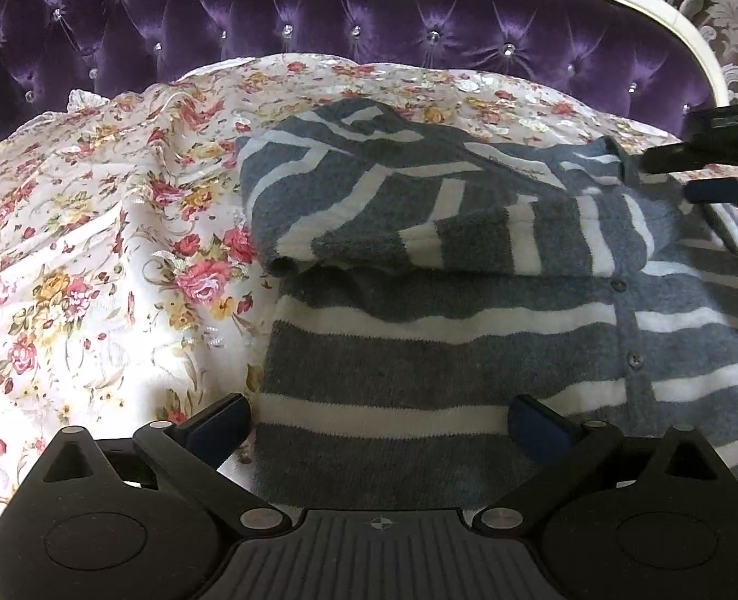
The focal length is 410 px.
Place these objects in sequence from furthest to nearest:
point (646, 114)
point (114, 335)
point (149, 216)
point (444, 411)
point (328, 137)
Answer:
point (646, 114), point (328, 137), point (149, 216), point (114, 335), point (444, 411)

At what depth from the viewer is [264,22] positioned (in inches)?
16.79

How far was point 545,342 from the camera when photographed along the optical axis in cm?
15.0

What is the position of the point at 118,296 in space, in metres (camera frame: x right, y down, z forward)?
(-0.121, -0.002, 0.169)

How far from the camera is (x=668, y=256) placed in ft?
0.653

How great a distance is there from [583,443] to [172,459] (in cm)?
9.3

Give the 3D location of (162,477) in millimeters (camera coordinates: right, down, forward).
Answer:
(-45, 38, 73)

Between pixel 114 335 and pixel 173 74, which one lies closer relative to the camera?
pixel 114 335

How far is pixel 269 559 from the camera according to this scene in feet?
0.165

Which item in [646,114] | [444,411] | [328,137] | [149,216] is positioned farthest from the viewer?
[646,114]

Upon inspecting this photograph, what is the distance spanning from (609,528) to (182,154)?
31.7 centimetres

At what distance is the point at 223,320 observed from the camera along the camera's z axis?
0.162 meters

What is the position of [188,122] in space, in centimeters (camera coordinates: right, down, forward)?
(-15.5, -15.2, 30.1)

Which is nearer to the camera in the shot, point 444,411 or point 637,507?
point 637,507

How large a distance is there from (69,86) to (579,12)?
69.2 centimetres

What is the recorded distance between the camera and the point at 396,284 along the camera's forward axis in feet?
0.532

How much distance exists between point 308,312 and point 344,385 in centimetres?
3.3

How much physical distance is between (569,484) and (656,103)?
573 millimetres

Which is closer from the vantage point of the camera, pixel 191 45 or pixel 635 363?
pixel 635 363

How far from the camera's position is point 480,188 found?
0.208m

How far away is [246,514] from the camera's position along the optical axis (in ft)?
0.202

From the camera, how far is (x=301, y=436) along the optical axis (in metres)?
0.130

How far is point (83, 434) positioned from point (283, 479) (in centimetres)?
6.5
